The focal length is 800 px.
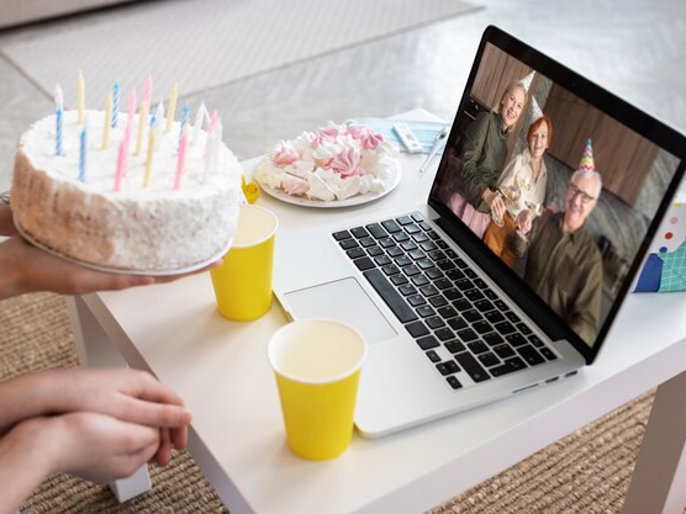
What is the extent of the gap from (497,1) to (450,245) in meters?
2.60

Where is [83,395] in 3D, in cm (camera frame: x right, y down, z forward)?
(-23, 12, 70)

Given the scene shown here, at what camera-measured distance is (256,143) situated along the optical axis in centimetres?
224

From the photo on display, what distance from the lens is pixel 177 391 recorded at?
78cm

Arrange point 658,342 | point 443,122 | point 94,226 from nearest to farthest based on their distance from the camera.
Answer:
1. point 94,226
2. point 658,342
3. point 443,122

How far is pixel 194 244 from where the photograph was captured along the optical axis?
73 cm

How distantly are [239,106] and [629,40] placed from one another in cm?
152

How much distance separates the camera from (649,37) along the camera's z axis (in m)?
3.00

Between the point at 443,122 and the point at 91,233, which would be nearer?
the point at 91,233

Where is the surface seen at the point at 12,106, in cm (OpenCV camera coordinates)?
(-100, -46, 243)

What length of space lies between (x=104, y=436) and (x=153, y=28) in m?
2.52

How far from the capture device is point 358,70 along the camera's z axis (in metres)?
2.68

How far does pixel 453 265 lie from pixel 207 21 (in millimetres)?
2378

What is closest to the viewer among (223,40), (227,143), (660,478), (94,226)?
(94,226)

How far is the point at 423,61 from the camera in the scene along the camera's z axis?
2766 millimetres

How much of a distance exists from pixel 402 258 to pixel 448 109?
1.61 meters

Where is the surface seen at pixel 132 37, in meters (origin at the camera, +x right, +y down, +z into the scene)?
(-0.75, -0.78, 2.87)

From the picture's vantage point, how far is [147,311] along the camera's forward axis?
0.88 m

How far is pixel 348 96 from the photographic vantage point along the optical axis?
2.51 metres

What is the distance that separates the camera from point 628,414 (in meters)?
1.41

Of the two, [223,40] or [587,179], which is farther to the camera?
[223,40]

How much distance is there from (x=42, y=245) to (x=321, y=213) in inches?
15.9
